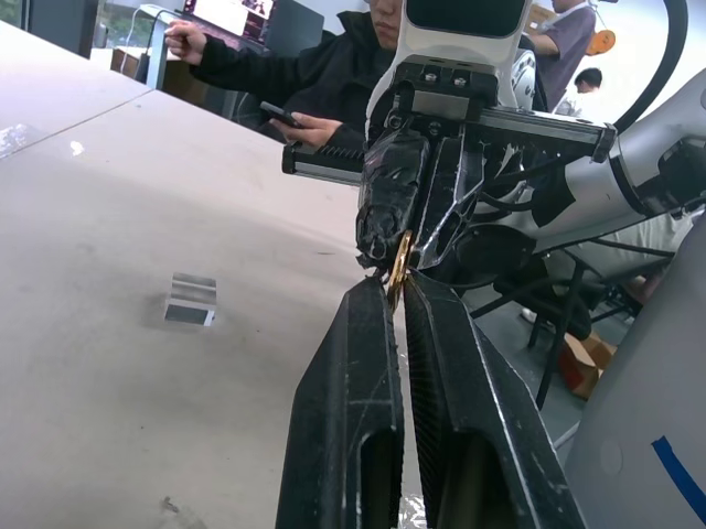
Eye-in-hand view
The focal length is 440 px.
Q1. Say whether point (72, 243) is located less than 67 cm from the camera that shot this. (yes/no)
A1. yes

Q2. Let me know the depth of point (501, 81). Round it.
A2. 0.16 m

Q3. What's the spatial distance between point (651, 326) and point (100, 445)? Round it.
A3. 0.28 m

